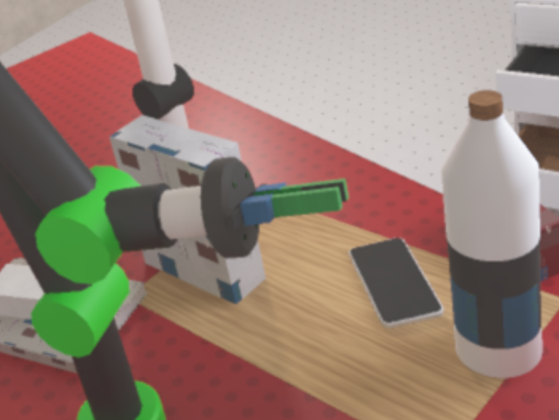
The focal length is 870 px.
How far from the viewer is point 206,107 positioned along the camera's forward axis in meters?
1.57

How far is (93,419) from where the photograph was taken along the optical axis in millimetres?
942

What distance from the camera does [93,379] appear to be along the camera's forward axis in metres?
0.88

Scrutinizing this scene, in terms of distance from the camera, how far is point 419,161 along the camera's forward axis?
100.83 inches

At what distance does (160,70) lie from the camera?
4.109ft

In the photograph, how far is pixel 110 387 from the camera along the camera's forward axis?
2.929 feet

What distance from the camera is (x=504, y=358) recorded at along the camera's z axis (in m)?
0.95

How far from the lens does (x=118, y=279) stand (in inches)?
34.02
